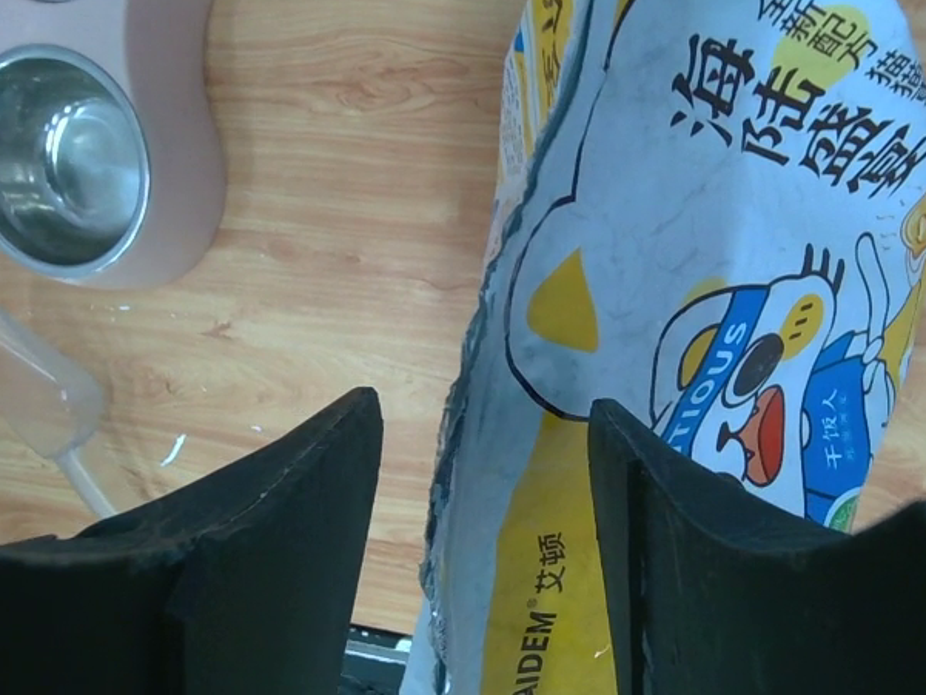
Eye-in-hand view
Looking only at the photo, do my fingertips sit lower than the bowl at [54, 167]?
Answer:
Yes.
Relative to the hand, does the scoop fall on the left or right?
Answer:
Left, that's it.
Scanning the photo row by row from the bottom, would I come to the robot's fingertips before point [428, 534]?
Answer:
No.
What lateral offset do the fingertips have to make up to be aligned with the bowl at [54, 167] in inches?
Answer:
11.4 inches left, more or less.
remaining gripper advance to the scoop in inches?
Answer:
Still 6.4 inches.
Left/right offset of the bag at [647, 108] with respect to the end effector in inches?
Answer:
Best guess: 1.4 inches right.
